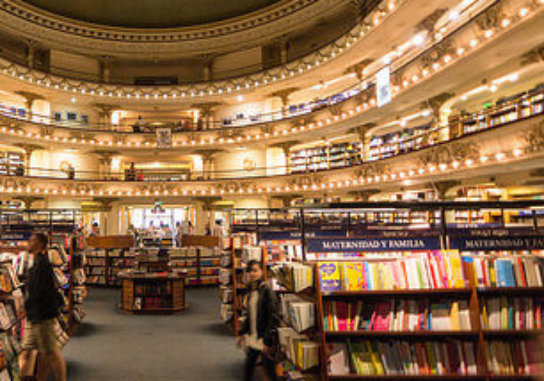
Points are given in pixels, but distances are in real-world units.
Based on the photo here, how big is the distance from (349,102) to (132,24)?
1319 centimetres

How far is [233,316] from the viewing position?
875 centimetres

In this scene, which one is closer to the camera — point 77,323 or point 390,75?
point 77,323

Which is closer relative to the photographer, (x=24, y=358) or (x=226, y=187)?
(x=24, y=358)

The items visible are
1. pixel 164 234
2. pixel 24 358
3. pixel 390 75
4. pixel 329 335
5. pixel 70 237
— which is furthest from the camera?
pixel 164 234

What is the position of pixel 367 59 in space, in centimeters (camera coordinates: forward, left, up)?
(2077, -369, 561)

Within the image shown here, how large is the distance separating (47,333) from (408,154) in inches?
509

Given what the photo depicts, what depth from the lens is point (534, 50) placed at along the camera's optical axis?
509 inches

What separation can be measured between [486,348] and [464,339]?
152mm

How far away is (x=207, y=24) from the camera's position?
24.9 metres

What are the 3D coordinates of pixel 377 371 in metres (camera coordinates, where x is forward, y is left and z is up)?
(4.07, -0.78, -1.45)

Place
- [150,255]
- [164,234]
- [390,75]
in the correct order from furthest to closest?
[164,234]
[390,75]
[150,255]

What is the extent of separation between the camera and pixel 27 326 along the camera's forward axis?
5.52 meters

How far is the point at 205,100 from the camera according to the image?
79.2ft

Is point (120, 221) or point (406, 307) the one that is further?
point (120, 221)

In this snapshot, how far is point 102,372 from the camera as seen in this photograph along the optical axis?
6187 mm

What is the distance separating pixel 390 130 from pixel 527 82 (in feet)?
21.1

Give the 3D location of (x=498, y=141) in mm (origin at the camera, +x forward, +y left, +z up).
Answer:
(12289, -5058, 1195)

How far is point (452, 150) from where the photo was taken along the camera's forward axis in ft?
45.2

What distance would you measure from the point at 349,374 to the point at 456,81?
12860 millimetres

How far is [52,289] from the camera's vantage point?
4780mm

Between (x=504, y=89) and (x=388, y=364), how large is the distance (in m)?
14.6

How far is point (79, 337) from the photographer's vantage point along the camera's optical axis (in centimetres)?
800
